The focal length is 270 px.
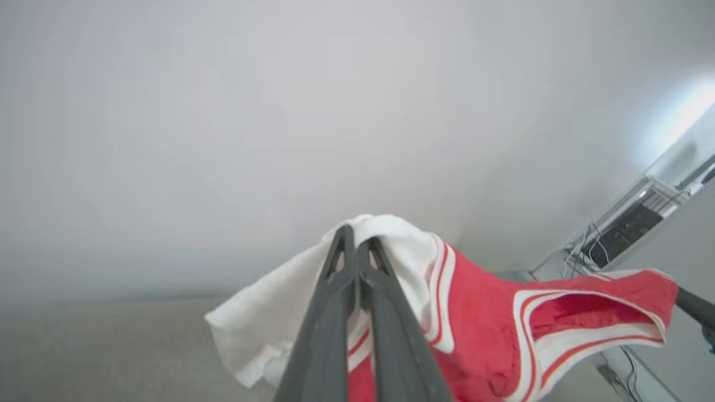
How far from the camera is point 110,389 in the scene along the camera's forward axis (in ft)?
0.652

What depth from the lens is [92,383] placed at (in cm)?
19.7

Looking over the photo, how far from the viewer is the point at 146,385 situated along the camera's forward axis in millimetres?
210
